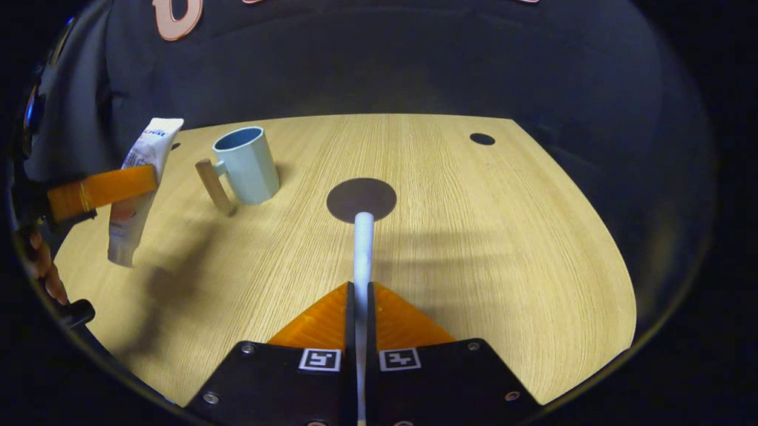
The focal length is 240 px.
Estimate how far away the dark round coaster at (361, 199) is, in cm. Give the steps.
Real span ~ 8.7 cm
Edge pixels: (327, 204), (396, 195)
Span in pixels = sqrt((396 - 327)**2 + (204 - 195)**2) = 70 px
Depth = focal length * real span / span in pixels = 240 * 8.7 / 70 = 29.8 cm
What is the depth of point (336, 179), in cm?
33.6
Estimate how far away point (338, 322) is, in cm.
9.1
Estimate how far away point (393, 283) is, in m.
0.198
